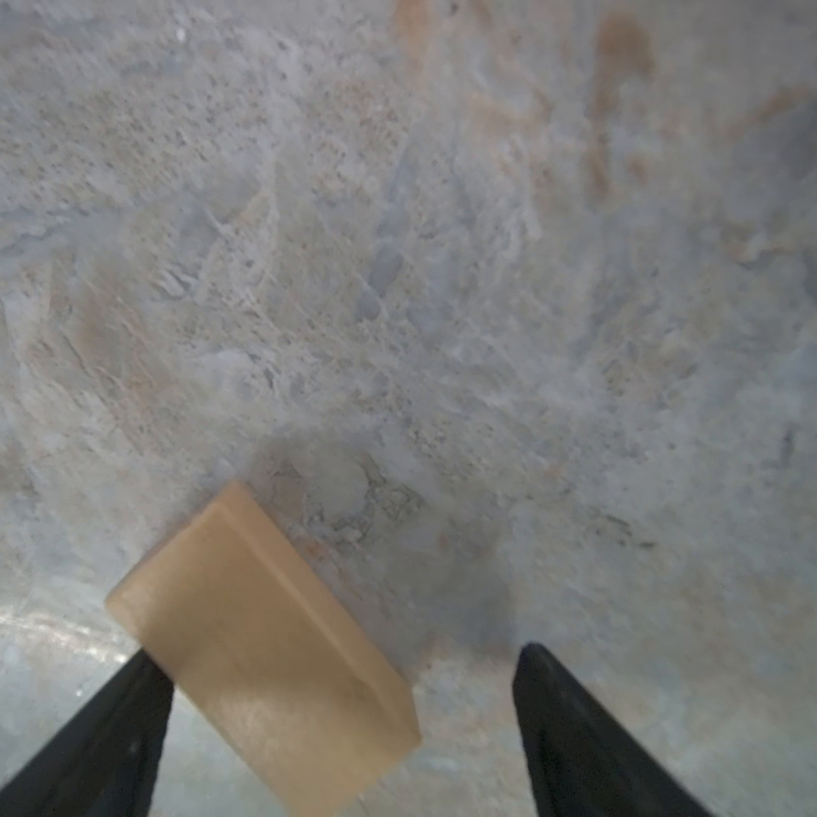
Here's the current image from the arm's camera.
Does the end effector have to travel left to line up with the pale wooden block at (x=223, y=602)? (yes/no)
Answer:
Yes
